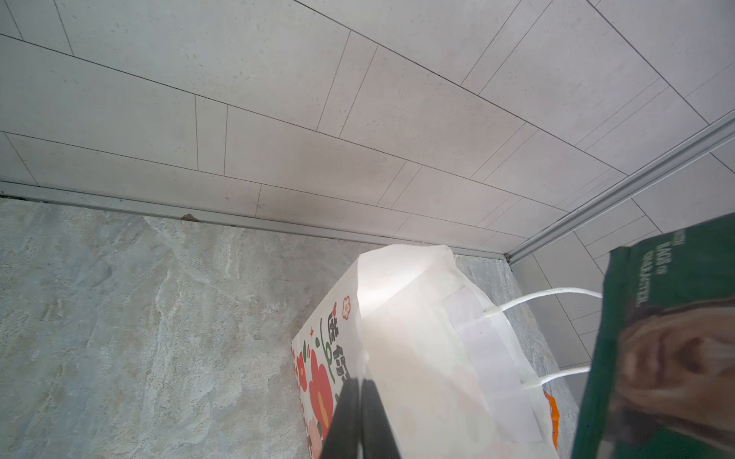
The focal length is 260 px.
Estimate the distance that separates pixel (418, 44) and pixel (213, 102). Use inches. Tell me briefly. distance from pixel (418, 44) to pixel (213, 102) is roughly 10.5 in
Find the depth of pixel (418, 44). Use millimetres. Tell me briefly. From where the picture was taken, pixel (418, 44) is about 309 mm away.
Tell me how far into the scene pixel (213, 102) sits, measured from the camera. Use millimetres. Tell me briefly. From the lens, pixel (213, 102) is about 329 mm away.
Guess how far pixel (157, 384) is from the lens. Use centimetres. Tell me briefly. The range from the camera to pixel (157, 384) is 31.5 cm.
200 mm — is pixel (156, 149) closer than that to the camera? No
